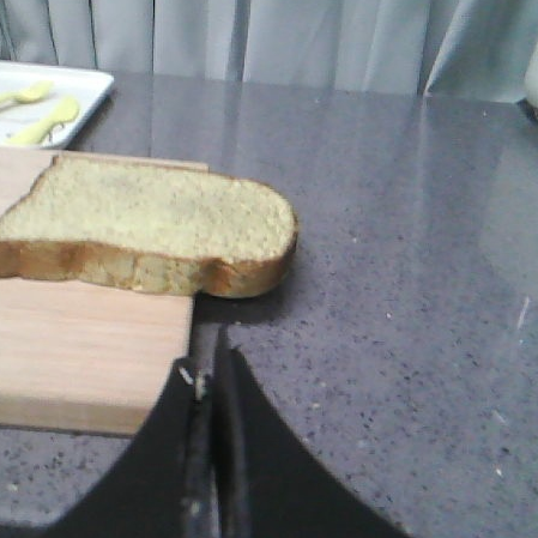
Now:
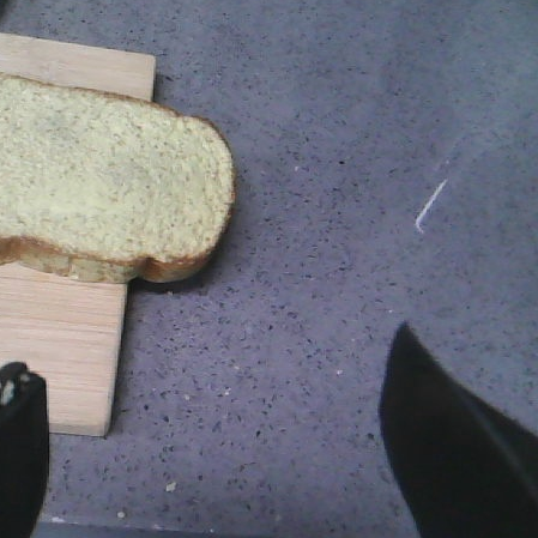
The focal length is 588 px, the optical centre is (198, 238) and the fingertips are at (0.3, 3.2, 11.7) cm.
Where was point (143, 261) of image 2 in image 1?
[209, 264]
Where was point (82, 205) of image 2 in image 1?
[146, 225]
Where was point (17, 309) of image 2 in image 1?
[78, 312]
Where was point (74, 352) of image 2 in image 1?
[139, 345]
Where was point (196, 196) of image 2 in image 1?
[259, 224]
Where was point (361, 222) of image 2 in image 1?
[434, 276]
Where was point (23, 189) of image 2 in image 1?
[89, 215]
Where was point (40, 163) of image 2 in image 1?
[105, 201]
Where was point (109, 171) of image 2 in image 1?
[171, 207]
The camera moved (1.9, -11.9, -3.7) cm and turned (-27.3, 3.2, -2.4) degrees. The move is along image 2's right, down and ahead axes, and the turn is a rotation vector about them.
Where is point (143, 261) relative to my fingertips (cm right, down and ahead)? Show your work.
Same point in image 1: (209, 264)
Lens distortion: small
Without the rotation = (209, 264) rotated by (27.3, -3.2, 2.4) degrees = (180, -34)
Shift in y = -34 - 261 = -295 px
Pixels from centre = -34 - 238 = -272 px
Depth = (focal length · move down - pixels from centre · move ahead) / shift = (588 · (-11.9) - (-272) · (-3.7)) / (-295) = (-6997.2 - 1006.4) / (-295) = -8003.6 / (-295) = 27.1 cm
Right of the camera = (x - centre x) · depth / focal length = (143 - 198) · 27.1 / 588 = -2.5 cm
Down from the camera = (y - centre y) · depth / focal length = (261 - 238) · 27.1 / 588 = 1.1 cm
Offset = (right, down, depth) - fingertips = (-2.5, 1.1, 27.1) - (0.3, 3.2, 11.7) = (-2.8, -2.1, 15.4) cm
Between the fingers? no
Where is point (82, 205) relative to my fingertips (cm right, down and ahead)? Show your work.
Same point in image 1: (146, 225)
Lens distortion: small
Without the rotation = (146, 225) rotated by (27.3, -3.2, 2.4) degrees = (110, -87)
Shift in y = -87 - 205 = -292 px
Pixels from centre = -87 - 238 = -325 px
Depth = (focal length · move down - pixels from centre · move ahead) / shift = (588 · (-11.9) - (-325) · (-3.7)) / (-292) = (-6997.2 - 1202.5) / (-292) = -8199.7 / (-292) = 28.1 cm
Right of the camera = (x - centre x) · depth / focal length = (82 - 198) · 28.1 / 588 = -5.5 cm
Down from the camera = (y - centre y) · depth / focal length = (205 - 238) · 28.1 / 588 = -1.6 cm
Offset = (right, down, depth) - fingertips = (-5.5, -1.6, 28.1) - (0.3, 3.2, 11.7) = (-5.8, -4.8, 16.4) cm
Between the fingers? no
